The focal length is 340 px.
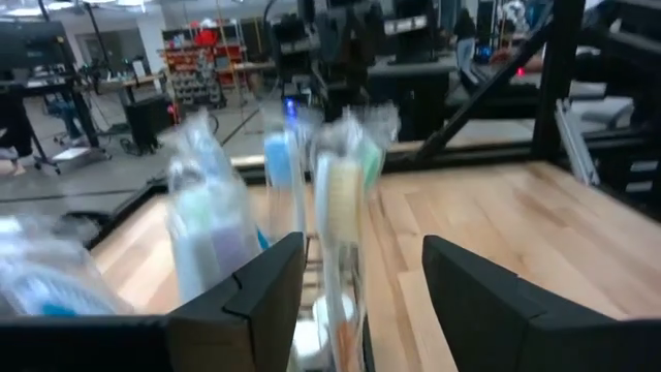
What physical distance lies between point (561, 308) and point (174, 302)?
1.310 ft

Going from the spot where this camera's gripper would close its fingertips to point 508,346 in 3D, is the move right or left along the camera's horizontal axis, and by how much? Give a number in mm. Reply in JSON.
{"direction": "right", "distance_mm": 23}

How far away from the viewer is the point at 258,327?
63 millimetres

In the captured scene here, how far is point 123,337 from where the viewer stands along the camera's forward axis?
0.116ft

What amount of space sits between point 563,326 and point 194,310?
61mm

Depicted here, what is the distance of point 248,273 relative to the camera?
0.249ft

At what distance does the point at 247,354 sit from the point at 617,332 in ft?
0.178

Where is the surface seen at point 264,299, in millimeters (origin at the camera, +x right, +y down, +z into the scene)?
(-14, 22, 66)

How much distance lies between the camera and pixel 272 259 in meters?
0.084

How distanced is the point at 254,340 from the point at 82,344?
0.102 feet

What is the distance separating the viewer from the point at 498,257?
1.309 ft

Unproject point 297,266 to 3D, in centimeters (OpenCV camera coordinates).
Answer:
(-1.0, 2.2, 9.4)

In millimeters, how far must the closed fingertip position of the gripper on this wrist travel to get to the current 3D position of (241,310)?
56

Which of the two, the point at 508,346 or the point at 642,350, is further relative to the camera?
the point at 508,346

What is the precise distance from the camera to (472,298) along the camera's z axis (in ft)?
0.247

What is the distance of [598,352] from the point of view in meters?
0.044

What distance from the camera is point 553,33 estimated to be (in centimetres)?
50.1

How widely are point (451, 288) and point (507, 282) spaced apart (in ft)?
0.054

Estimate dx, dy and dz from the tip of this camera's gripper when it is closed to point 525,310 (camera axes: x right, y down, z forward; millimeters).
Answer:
(24, 3, -50)

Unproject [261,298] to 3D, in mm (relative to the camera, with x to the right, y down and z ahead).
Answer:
(-14, 21, 65)

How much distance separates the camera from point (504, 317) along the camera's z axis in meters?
0.064

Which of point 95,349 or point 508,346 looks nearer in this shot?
point 95,349

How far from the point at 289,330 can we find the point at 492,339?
0.160ft

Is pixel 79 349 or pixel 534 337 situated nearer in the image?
pixel 79 349
